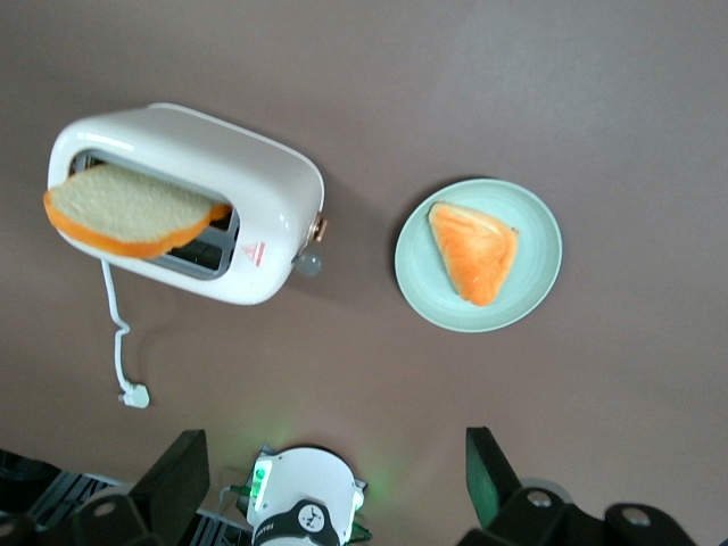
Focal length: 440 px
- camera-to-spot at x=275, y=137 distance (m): 0.518
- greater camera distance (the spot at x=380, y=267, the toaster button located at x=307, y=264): spot at x=380, y=267
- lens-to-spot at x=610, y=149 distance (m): 0.499
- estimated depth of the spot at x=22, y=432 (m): 0.738
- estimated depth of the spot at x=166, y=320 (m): 0.631
